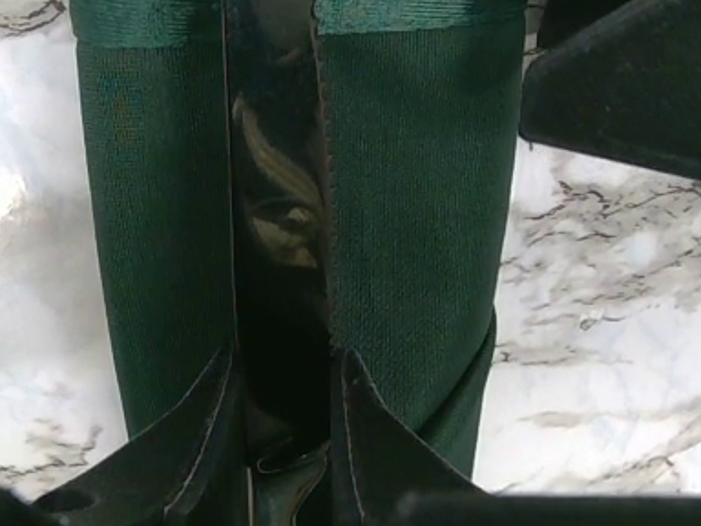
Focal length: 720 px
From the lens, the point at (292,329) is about 126 mm away.
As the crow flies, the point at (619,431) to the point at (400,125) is 138 mm.
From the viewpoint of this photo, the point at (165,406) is 143 mm away.
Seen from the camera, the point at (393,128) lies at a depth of 129 mm.
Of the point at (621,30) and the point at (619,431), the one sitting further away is the point at (619,431).
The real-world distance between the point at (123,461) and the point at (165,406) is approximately 58 mm.
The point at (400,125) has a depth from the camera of 128 mm.
